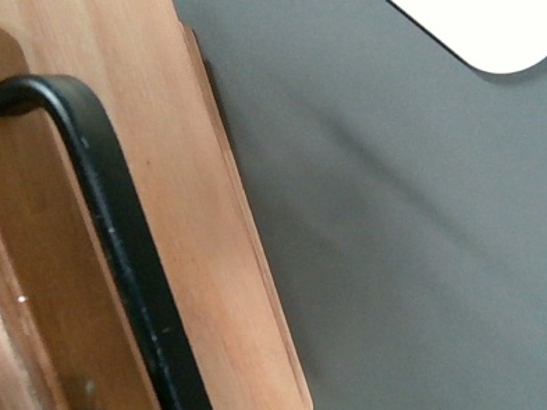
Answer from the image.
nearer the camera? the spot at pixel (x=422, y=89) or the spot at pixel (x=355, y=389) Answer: The spot at pixel (x=422, y=89).
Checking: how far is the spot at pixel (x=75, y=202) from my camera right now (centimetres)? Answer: 16.3 cm.
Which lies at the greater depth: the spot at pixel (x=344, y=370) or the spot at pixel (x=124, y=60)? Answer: The spot at pixel (x=344, y=370).
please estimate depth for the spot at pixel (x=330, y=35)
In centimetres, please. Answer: 38.0 cm.
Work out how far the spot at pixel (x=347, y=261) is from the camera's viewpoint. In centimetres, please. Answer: 41.2 cm.
